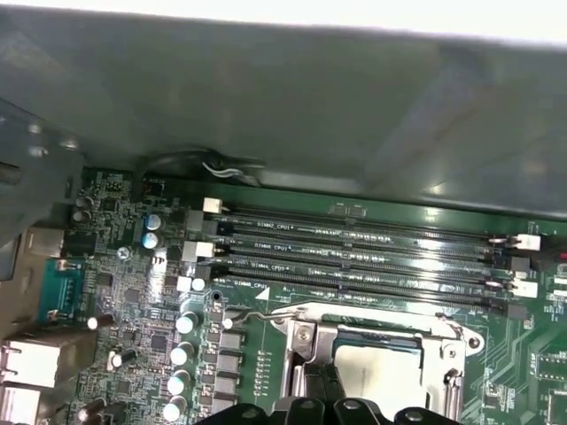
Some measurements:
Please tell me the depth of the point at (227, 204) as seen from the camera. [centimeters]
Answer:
17.4 centimeters.
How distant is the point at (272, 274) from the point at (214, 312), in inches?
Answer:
roughly 1.3 inches
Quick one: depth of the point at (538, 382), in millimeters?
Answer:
I'd estimate 165 millimeters.
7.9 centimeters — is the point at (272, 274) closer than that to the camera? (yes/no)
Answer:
No.
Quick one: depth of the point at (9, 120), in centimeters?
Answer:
It's 10.5 centimeters away.
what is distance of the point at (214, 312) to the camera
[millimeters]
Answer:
About 173 millimeters from the camera.
